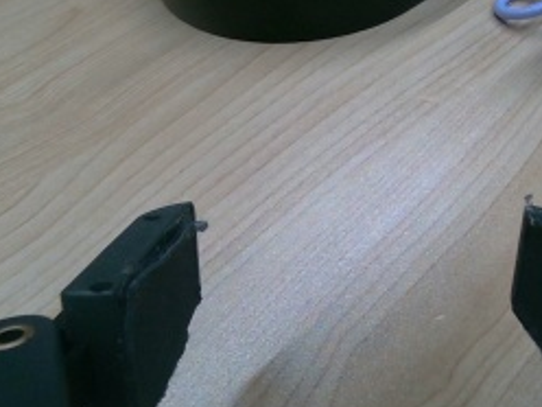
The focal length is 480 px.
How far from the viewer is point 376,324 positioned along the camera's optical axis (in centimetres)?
12.4

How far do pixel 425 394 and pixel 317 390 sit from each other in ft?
0.09

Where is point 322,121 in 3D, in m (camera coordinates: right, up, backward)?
(0.019, 0.030, -0.172)

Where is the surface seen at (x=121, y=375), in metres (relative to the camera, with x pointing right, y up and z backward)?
(-0.022, -0.025, -0.071)

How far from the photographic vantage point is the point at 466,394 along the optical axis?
11.0 centimetres

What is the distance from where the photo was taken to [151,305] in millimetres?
78

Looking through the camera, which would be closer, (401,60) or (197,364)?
(197,364)

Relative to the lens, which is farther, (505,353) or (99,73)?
(99,73)

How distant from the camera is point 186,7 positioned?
0.21 meters

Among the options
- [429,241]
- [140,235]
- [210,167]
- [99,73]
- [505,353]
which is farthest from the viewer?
[99,73]

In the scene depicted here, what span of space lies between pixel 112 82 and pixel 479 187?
0.492 ft

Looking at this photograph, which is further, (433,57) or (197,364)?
(433,57)

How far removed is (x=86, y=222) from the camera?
16.0 centimetres

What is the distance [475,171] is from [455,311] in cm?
5.0

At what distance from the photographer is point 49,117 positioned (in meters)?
0.19

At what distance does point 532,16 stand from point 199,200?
15.1 centimetres

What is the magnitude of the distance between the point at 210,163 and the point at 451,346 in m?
0.10

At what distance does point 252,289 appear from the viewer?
0.14 metres

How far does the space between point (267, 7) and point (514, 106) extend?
103mm

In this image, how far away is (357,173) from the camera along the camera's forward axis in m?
0.15

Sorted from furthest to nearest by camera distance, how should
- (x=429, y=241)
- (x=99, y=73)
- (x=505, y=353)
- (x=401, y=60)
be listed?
(x=99, y=73)
(x=401, y=60)
(x=429, y=241)
(x=505, y=353)

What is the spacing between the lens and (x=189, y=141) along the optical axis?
17.5 cm

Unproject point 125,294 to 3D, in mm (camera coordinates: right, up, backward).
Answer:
(-21, -13, -70)
